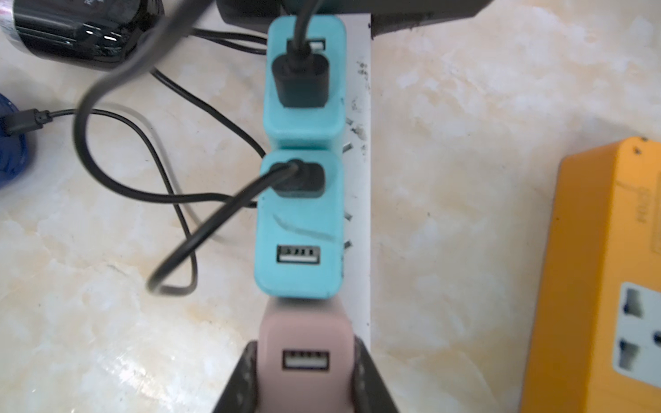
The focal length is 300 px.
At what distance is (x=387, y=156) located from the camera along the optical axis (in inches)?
6.50

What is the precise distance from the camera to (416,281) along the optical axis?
0.518 feet

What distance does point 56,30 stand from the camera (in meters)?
0.126

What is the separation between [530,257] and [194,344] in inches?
6.86

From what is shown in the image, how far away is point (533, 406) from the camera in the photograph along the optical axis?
15.0 centimetres

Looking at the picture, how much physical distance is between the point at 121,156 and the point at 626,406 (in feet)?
0.802

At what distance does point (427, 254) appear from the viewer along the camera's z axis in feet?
0.526

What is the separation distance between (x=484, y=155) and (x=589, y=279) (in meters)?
0.068

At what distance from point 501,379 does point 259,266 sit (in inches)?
5.47

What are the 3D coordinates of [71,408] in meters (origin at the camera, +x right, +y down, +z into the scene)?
(-0.121, 0.088, 0.132)

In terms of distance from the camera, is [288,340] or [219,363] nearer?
[288,340]

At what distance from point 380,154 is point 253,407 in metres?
0.123

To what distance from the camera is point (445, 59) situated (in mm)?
177

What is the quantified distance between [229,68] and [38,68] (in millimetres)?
108

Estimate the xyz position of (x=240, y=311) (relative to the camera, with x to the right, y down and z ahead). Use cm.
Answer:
(-4.5, 4.8, 14.6)

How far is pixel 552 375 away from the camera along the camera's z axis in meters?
0.146

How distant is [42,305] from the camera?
0.135 metres

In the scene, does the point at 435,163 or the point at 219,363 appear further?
the point at 435,163

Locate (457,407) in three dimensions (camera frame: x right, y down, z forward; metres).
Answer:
(0.059, 0.088, 0.152)

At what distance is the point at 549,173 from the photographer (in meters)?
0.174
